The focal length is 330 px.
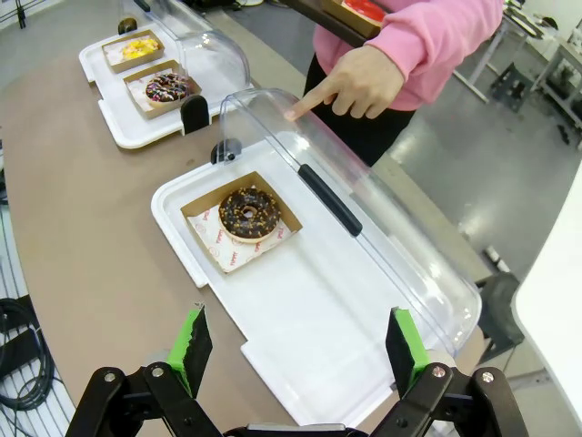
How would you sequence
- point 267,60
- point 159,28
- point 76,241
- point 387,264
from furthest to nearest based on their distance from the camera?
point 267,60 > point 159,28 > point 76,241 > point 387,264

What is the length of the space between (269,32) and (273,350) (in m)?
2.721

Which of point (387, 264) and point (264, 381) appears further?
point (264, 381)

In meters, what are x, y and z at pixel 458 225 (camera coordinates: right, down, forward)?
(1.004, -0.005, 1.812)

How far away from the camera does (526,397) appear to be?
1287 millimetres

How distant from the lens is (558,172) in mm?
2430

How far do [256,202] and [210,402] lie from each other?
0.303m

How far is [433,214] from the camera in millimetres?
1779

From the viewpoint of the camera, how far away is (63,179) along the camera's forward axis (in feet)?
1.652

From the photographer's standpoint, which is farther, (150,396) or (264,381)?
(264,381)

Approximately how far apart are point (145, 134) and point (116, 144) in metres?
0.060

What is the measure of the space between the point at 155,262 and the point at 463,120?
2.686 meters

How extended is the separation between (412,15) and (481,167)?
7.197ft

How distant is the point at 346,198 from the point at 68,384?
1.478 feet

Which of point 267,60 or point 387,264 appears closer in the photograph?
point 387,264

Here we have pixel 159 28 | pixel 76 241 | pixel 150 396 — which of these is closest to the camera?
pixel 150 396

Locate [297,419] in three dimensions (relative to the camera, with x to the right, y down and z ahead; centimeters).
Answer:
(0.7, 24.5, 36.9)

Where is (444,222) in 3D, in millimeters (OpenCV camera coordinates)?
(878, -20, 1763)

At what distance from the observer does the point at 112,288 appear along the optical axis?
1.422ft

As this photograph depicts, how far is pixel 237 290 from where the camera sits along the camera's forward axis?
1.511ft

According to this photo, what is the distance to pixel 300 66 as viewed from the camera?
7.328 ft

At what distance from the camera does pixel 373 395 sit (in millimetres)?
405

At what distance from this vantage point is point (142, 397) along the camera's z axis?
8.6cm
